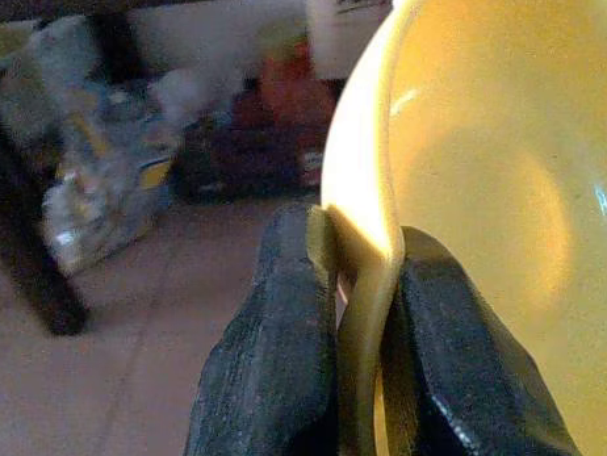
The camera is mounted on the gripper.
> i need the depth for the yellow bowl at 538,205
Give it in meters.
0.156
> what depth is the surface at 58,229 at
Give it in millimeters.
1180
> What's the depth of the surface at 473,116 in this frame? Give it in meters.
0.149
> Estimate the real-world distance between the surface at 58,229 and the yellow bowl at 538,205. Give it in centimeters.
119.0
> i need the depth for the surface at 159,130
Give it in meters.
1.172
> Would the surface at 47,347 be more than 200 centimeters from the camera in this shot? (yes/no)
no
